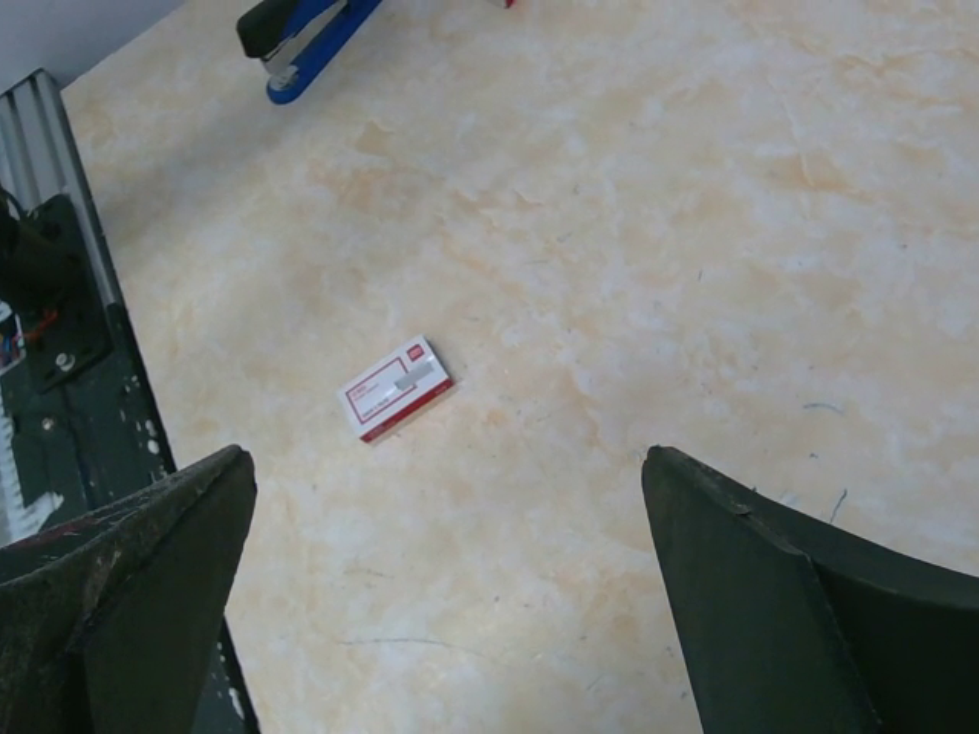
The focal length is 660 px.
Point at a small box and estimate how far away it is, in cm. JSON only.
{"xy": [398, 386], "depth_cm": 42.0}
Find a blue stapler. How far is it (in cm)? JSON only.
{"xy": [294, 31], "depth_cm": 53.6}
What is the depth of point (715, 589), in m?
0.109
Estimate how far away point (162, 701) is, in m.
0.104
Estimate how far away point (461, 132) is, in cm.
50.1
